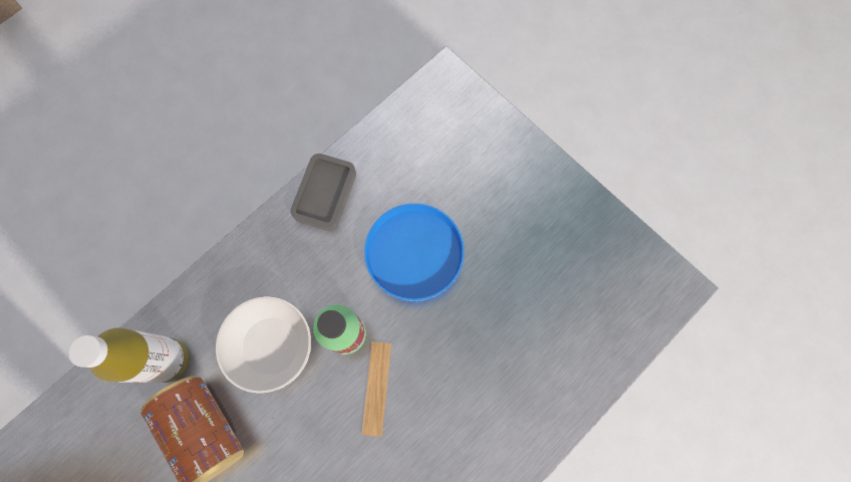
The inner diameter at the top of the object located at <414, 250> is 125 millimeters.
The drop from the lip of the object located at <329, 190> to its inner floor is 8 millimeters.
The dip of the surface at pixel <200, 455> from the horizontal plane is 13 deg.
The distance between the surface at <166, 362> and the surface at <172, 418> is 67 millimeters.
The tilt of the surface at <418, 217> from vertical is 89 deg.
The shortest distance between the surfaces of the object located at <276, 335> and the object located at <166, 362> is 49 millimeters.
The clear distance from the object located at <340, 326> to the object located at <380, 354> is 10 millimeters.
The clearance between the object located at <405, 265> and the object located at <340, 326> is 46 millimeters.
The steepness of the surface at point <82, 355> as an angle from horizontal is 0 deg.
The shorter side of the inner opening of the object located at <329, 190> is 50 millimeters.
